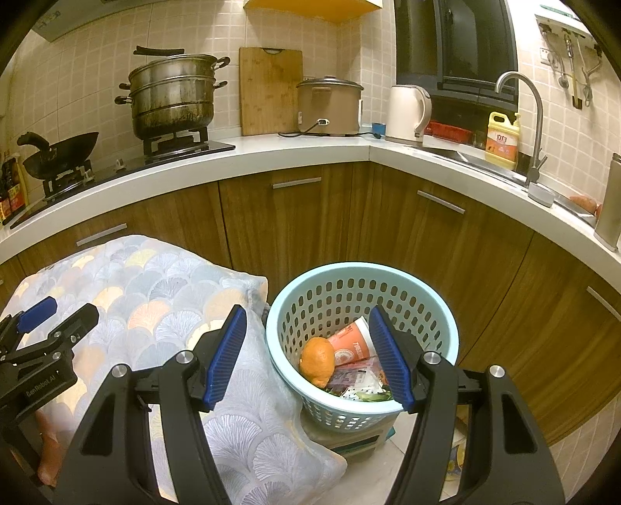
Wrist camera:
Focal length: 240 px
[request] Depth estimate for the point at column 179, row 271, please.
[reply] 11.6 in
[request] Depth estimate for the point at column 435, row 172, please.
[reply] 19.5 in
[request] Depth estimate for the point at column 245, row 102, please.
[reply] 34.3 in
[request] Depth estimate for the point at column 134, row 201, please.
[reply] 15.4 in
[request] Depth estimate for the point at column 220, row 246, please.
[reply] 22.4 in
